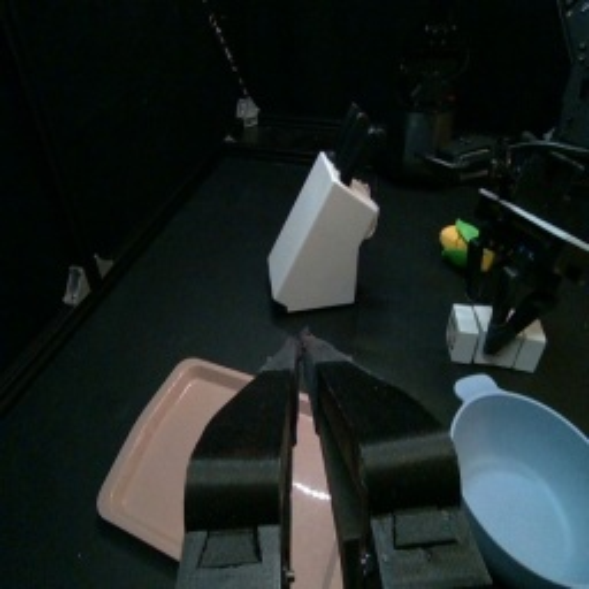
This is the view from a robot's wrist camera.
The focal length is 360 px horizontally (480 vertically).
camera-to-spot at pixel 511,327 distance (m):
0.404
the spot at pixel 318,28-the spot at pixel 309,274 closer to camera:
spot at pixel 309,274
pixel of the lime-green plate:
Can't see any lime-green plate
pixel of the pink tray:
173,449
